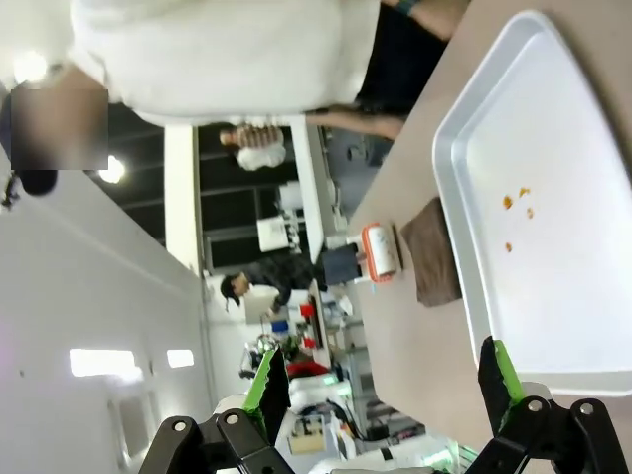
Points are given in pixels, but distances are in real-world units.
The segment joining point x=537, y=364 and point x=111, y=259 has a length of 3.37 meters.
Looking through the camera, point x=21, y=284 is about 1.63 meters away.
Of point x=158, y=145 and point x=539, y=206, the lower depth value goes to point x=539, y=206.
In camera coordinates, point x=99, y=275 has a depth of 2.68 meters.
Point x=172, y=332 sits 4.14 meters from the camera.
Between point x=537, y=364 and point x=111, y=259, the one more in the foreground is point x=537, y=364.
